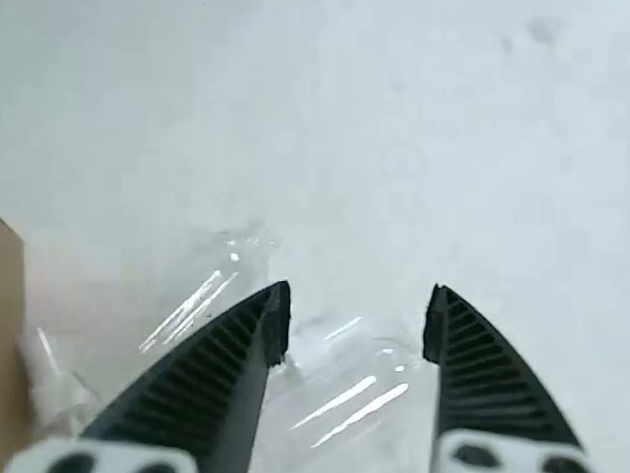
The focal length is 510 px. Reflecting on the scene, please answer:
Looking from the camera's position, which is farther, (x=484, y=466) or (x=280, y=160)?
(x=280, y=160)

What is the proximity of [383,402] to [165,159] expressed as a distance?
19.1 cm

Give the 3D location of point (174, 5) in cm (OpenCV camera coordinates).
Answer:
(-10.4, -17.1, 37.7)

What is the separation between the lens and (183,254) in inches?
11.32

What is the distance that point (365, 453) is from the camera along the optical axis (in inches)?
9.75

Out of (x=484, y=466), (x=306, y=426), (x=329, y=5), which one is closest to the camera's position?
(x=484, y=466)

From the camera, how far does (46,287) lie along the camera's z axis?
27.4 centimetres

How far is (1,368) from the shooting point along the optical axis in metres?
0.23

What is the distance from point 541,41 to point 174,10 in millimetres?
280

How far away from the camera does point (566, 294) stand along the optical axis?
293mm

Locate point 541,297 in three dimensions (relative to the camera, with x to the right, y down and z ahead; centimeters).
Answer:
(13.0, 3.5, 29.1)

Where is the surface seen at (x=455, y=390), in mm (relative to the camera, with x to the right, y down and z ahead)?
(26, 28, 93)

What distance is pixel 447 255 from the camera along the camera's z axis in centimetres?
29.9

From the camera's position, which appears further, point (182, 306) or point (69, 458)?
point (182, 306)

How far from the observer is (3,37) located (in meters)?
0.35

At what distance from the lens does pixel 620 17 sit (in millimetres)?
412

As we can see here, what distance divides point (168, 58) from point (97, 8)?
7.0 cm

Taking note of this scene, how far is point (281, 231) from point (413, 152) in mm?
105

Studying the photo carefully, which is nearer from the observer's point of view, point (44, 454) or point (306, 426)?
point (44, 454)

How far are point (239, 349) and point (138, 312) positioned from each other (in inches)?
7.09

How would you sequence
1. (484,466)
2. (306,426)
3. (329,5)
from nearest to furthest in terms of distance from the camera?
1. (484,466)
2. (306,426)
3. (329,5)

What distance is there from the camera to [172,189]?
0.31m

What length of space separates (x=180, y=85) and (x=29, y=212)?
12.4 centimetres
